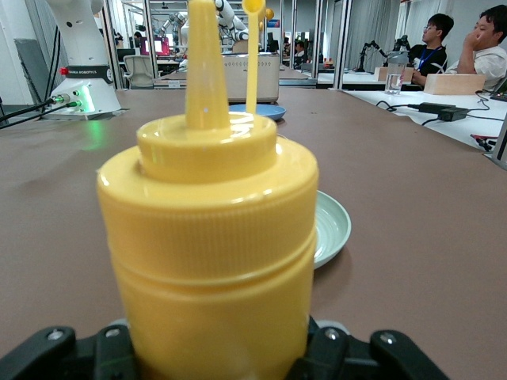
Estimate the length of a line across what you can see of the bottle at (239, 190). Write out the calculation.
Actual size ≈ 5.9 cm
Opposite edges: (97, 190), (317, 190)
Size in the image = 317 - 97 = 220 px
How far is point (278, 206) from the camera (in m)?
0.08
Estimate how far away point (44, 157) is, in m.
0.60
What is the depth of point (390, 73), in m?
1.54
